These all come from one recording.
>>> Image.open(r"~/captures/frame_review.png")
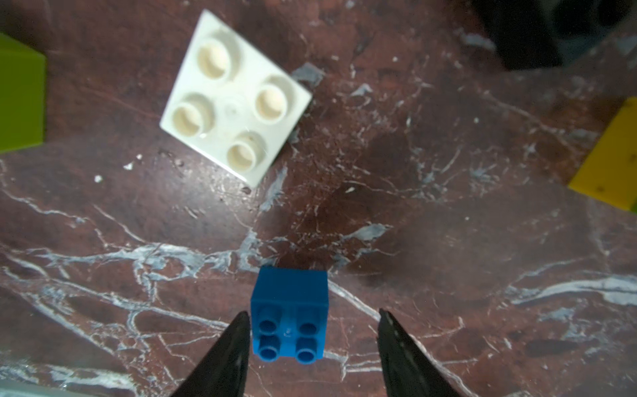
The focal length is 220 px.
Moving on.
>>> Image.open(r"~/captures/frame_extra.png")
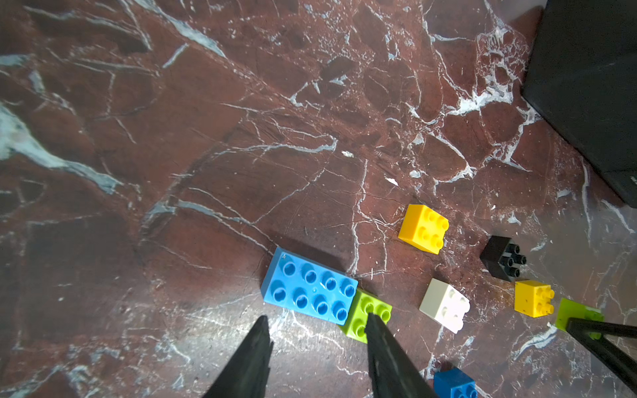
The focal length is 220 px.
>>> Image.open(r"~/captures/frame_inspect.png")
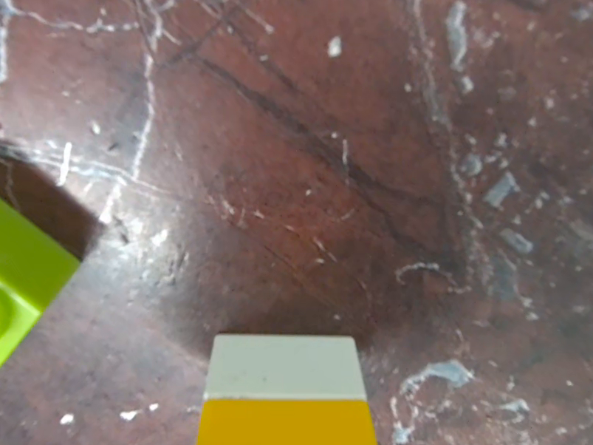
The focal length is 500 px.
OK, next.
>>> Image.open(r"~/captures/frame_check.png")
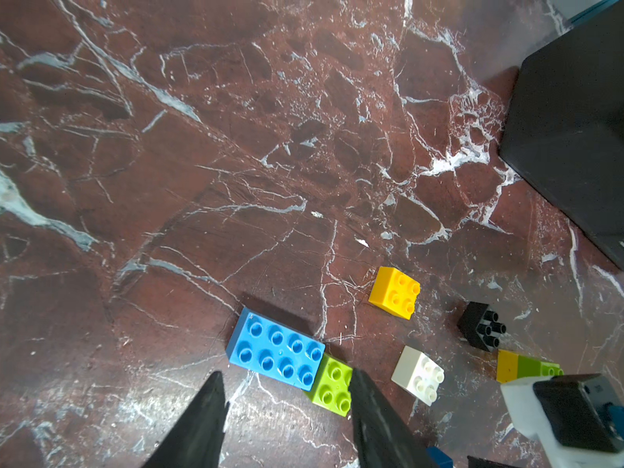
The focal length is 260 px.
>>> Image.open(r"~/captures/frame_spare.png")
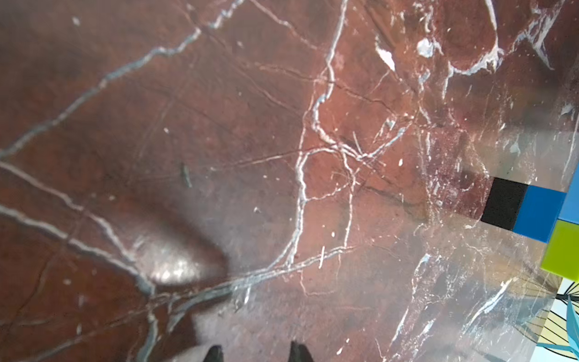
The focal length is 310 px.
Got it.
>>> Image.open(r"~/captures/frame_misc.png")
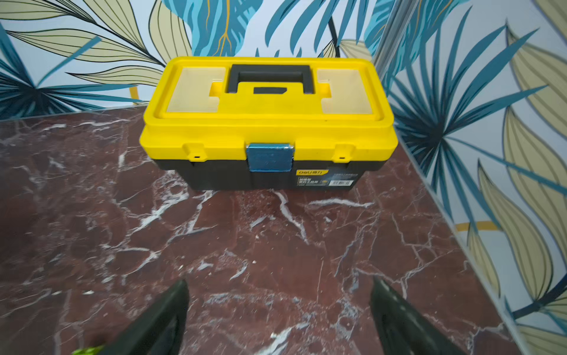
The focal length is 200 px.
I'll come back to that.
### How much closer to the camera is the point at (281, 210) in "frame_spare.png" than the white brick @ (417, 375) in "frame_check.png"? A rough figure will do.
12 cm

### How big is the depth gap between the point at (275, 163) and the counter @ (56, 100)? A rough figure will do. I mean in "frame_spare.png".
about 4 cm

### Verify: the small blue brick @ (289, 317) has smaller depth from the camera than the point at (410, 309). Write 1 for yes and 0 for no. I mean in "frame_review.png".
1

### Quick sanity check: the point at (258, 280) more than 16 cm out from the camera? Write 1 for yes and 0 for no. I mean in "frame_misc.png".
1

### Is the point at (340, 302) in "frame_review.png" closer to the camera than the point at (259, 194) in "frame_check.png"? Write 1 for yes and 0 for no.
1

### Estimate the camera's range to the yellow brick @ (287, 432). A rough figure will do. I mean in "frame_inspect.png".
about 9 cm

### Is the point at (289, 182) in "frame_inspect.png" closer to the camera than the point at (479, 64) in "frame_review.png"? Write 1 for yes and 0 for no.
0

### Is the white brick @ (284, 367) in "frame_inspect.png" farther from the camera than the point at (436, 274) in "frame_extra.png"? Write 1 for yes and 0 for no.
0

